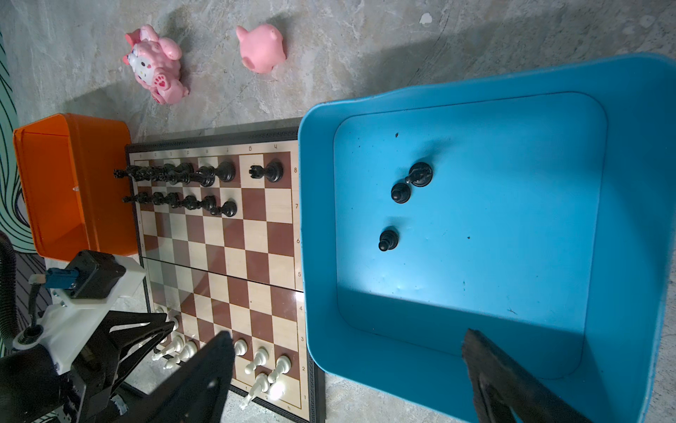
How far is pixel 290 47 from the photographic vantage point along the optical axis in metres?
0.220

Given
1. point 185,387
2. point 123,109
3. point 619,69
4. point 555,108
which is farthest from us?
point 123,109

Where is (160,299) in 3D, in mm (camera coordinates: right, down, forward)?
(-261, 118, 331)

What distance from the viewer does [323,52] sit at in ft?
0.686

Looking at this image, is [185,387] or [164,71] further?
[164,71]

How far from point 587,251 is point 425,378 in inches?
5.23

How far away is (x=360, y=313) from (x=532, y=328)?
0.131 meters

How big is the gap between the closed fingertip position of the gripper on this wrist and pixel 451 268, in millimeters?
124

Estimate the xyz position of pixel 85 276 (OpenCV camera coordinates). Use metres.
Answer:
(-0.223, 0.054, 0.202)

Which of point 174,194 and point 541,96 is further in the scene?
point 174,194

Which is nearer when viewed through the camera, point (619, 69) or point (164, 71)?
point (619, 69)

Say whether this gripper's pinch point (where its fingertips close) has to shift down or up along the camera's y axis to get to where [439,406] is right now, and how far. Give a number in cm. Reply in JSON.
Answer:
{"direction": "down", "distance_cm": 6.4}

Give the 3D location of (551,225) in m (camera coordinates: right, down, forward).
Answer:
(0.135, 0.010, 0.158)

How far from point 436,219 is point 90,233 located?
41.1 centimetres

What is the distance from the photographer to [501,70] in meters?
0.161

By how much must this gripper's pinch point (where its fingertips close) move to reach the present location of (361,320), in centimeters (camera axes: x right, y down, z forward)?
(1.4, 4.7, 12.9)

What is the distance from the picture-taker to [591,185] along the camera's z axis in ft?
0.485

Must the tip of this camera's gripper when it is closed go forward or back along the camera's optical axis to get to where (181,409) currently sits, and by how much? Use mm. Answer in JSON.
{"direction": "back", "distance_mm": 27}

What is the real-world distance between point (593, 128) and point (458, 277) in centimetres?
12.2

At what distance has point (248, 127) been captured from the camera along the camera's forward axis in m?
0.252

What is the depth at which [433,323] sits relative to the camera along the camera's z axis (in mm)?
197

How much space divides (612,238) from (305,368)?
10.17 inches

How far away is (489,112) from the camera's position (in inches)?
6.44

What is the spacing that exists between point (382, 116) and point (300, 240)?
0.112 meters

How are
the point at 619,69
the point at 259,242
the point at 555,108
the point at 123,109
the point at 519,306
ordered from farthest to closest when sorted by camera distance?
the point at 123,109 → the point at 259,242 → the point at 519,306 → the point at 555,108 → the point at 619,69

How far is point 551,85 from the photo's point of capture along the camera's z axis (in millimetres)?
131

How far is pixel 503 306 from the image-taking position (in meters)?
0.175
